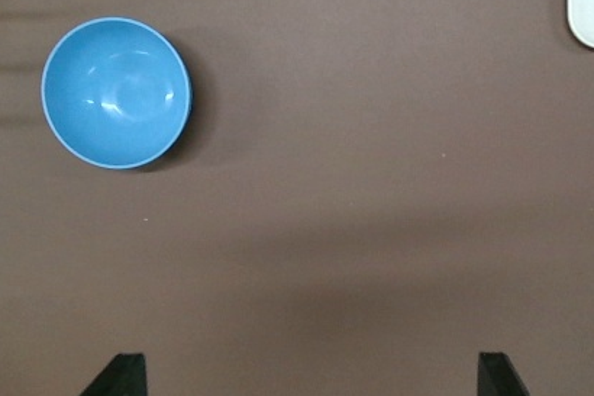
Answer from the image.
Centering the tool tip on the blue bowl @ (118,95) calls for a sideways translation of 8 in left.
Measured along the approach axis, the fingertips are short of the blue bowl by 15 in.
